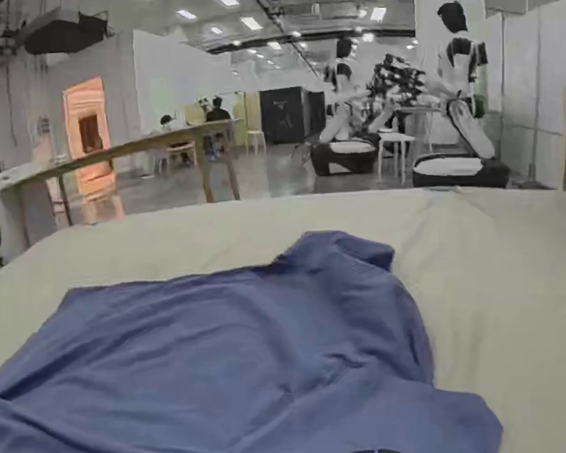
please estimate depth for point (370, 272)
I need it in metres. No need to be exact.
0.4 m, roughly.
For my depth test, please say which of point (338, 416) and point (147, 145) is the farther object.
point (147, 145)
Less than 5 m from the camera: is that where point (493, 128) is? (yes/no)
Yes.
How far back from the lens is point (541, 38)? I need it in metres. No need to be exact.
I'd estimate 2.4 m.
